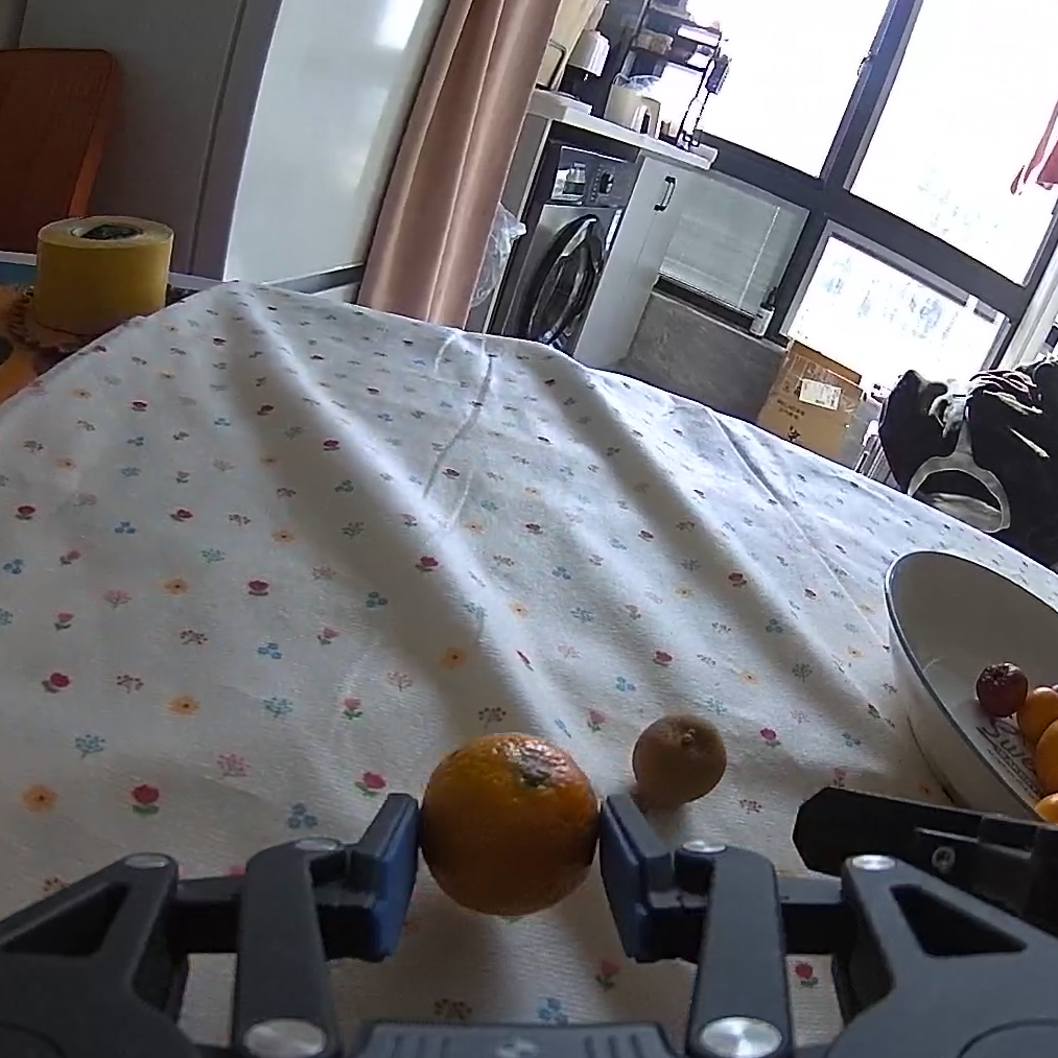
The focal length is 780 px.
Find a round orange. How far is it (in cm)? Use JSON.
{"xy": [507, 838], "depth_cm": 13.5}
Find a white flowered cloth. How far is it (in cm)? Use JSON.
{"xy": [268, 550], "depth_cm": 25.1}
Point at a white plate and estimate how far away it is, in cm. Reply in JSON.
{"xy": [959, 616], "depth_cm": 33.6}
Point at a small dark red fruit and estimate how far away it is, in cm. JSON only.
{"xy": [1000, 687], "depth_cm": 29.9}
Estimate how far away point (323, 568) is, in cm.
25.2
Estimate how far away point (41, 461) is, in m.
0.24
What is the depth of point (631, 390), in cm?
48.0
